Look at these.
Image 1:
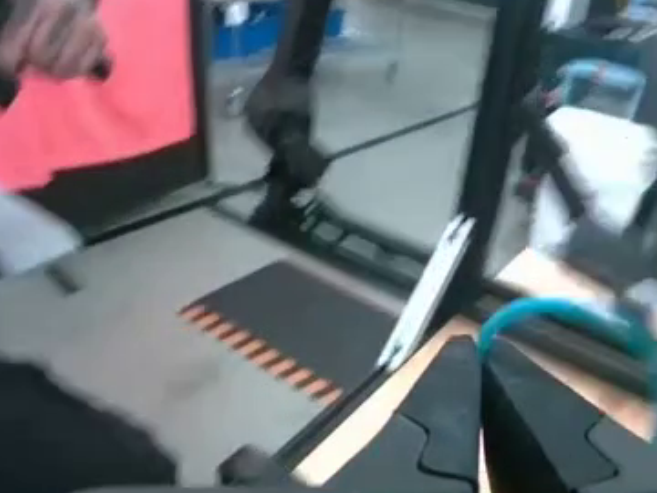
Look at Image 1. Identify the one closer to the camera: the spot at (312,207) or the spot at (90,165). The spot at (312,207).
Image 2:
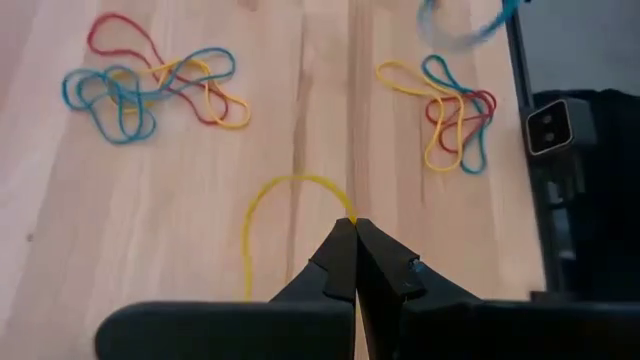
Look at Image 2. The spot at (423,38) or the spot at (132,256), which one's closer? The spot at (132,256).
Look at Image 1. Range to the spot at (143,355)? 5.8 feet.
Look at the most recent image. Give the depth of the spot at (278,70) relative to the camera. 1.0 feet.
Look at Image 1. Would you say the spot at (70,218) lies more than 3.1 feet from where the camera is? Yes.
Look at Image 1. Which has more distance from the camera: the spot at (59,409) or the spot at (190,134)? The spot at (190,134).
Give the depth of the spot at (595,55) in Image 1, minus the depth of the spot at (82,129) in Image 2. 6.5 feet.
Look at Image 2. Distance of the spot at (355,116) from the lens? 1.0 feet.
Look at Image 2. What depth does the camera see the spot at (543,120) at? 1.0 feet.
